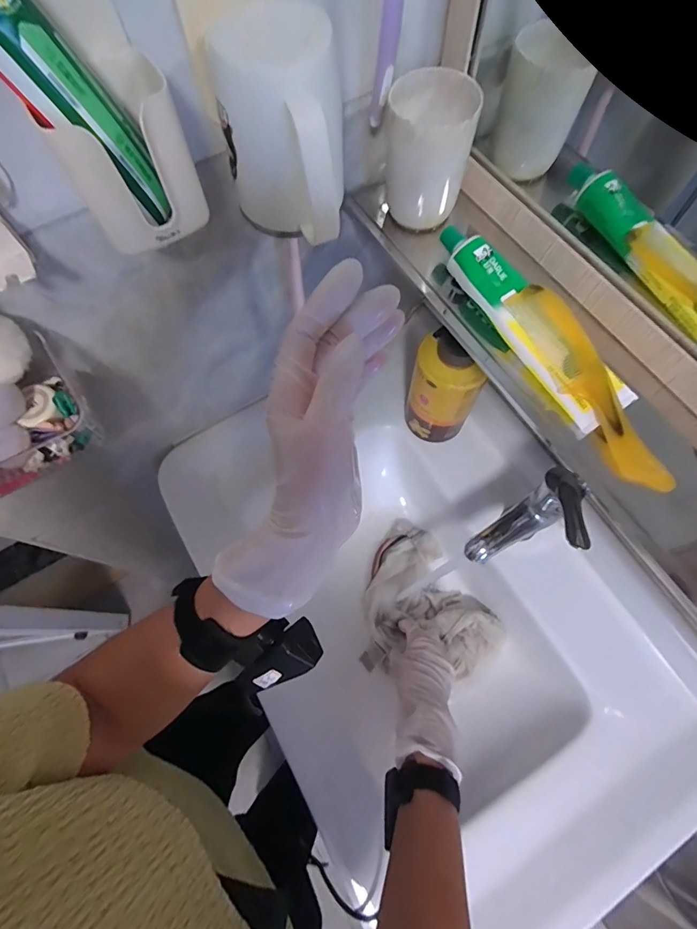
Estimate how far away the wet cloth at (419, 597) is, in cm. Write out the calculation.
Edge pixels: (391, 527), (390, 673)
Physical size ≈ 22.5 cm
Size in the image = sqrt((391 - 390)^2 + (673 - 527)^2) = 146 px
Focal length ≈ 430 px
Depth = focal length * physical size / size in the image = 430 * 22.5 / 146 = 66.3 cm
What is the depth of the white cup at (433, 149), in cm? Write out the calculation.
Edge pixels: (447, 67), (405, 228)
Physical size ≈ 15.0 cm
Size in the image = sqrt((447 - 405)^2 + (228 - 67)^2) = 166 px
Depth = focal length * physical size / size in the image = 430 * 15.0 / 166 = 38.9 cm
